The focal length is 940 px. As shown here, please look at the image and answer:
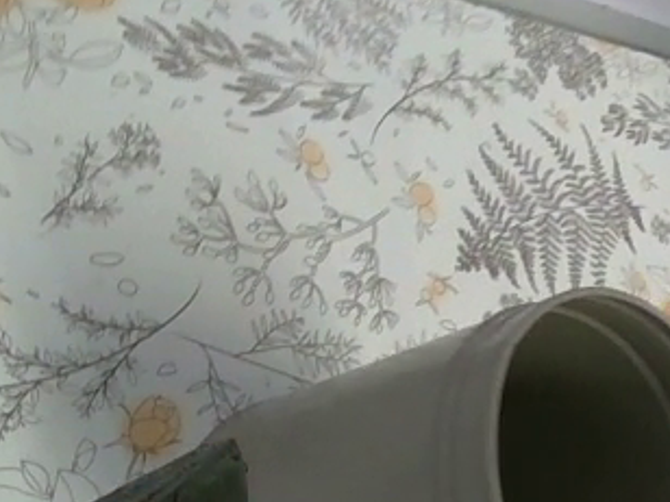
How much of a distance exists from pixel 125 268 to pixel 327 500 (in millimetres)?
131

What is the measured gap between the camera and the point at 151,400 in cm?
32.7

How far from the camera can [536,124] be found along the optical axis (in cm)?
49.2

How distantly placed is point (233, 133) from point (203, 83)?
0.021 m

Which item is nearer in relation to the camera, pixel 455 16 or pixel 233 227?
pixel 233 227

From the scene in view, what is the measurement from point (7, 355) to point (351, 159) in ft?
0.541

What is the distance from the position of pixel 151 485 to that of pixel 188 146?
0.843 feet

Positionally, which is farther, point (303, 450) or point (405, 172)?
point (405, 172)

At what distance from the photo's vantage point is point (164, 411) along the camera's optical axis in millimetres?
328

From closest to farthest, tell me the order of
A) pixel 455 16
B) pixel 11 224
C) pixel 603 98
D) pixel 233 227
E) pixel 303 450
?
pixel 303 450, pixel 11 224, pixel 233 227, pixel 455 16, pixel 603 98

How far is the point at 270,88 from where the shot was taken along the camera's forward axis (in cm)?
39.9

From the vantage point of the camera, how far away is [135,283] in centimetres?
33.8

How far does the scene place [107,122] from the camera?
0.352m

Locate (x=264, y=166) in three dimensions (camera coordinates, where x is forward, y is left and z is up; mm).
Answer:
(385, 26, 32)

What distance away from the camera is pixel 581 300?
0.782 feet

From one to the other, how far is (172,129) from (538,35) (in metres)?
0.239

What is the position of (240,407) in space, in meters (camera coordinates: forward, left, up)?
(0.344, 0.033, -0.056)

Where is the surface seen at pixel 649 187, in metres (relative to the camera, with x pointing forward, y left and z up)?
(0.538, -0.186, 0.038)

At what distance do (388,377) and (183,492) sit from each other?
12.6cm

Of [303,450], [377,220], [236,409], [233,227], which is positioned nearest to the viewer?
[303,450]

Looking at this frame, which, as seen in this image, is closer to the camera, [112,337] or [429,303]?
[112,337]

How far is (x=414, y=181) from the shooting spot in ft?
1.407

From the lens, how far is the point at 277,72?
0.404 m
